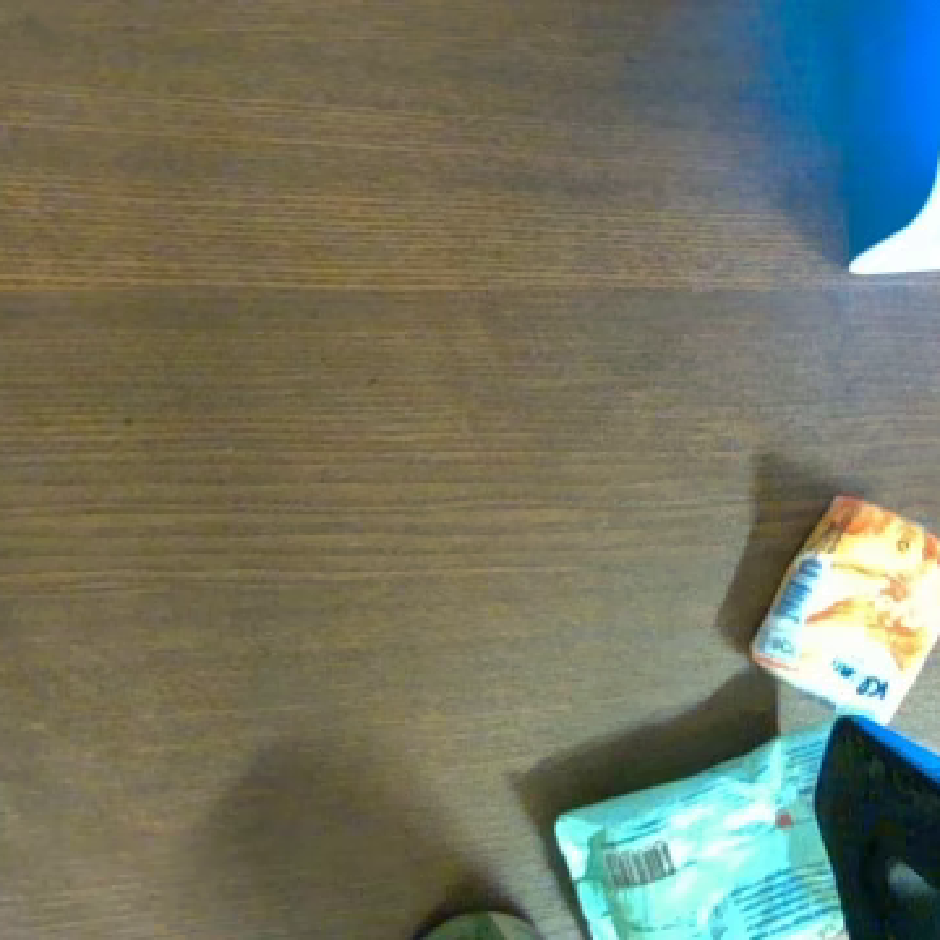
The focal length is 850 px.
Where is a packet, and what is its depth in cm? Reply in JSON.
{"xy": [878, 578], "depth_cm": 31.7}
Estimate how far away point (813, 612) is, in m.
0.321
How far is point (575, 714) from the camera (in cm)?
32.4
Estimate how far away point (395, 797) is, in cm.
31.3
